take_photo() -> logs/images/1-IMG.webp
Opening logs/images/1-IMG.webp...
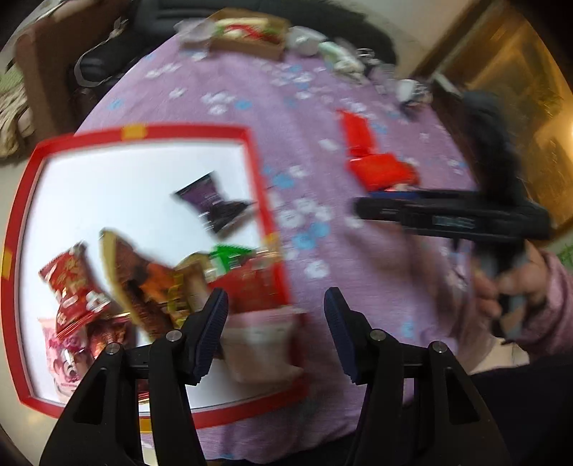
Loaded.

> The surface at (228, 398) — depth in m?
About 0.139 meters.
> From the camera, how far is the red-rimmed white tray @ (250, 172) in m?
That's 0.217 meters.
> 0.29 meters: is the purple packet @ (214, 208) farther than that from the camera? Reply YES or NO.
NO.
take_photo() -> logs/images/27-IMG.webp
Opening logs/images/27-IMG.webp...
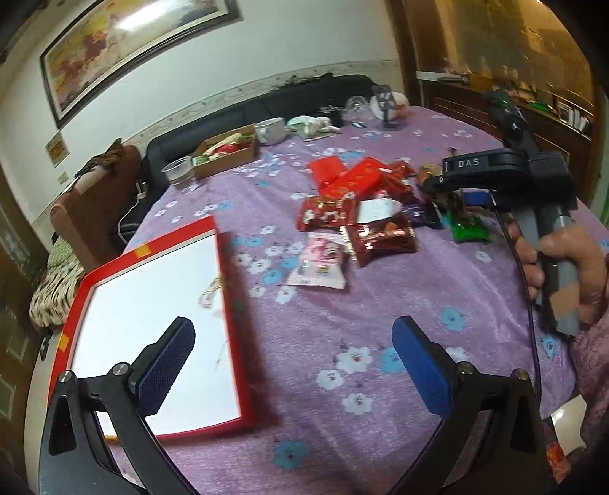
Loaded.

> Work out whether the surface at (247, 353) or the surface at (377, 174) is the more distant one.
The farther one is the surface at (377, 174).
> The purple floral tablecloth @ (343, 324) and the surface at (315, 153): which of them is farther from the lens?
It's the surface at (315, 153).
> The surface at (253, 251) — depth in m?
Maybe 0.280 meters.
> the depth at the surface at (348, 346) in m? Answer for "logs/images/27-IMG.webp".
The depth is 0.166 meters.
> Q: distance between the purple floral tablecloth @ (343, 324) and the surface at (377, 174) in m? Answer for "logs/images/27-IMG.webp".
approx 0.196 meters
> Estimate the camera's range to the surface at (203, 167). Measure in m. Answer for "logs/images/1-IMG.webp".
0.207 meters, roughly.
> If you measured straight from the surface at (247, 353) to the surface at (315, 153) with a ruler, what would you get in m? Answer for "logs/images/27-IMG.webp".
About 0.413 meters apart.
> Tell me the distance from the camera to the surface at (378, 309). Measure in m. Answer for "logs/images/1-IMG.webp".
I'd estimate 0.219 meters.
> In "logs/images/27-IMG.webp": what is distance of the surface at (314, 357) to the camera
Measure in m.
Around 0.166 meters.
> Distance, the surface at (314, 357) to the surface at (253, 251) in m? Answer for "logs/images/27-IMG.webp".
roughly 0.154 meters
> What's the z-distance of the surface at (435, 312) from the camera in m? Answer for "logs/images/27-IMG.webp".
Estimated at 0.164 meters.
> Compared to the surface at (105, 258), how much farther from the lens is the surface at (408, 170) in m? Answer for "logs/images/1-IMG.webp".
Estimated 0.181 meters.
